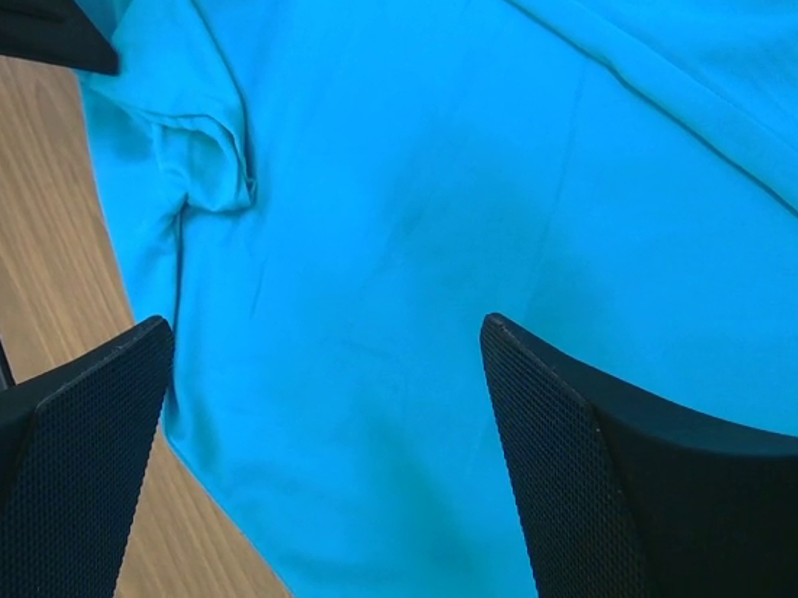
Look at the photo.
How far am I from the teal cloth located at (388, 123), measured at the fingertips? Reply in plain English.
Approximately 15.6 cm.
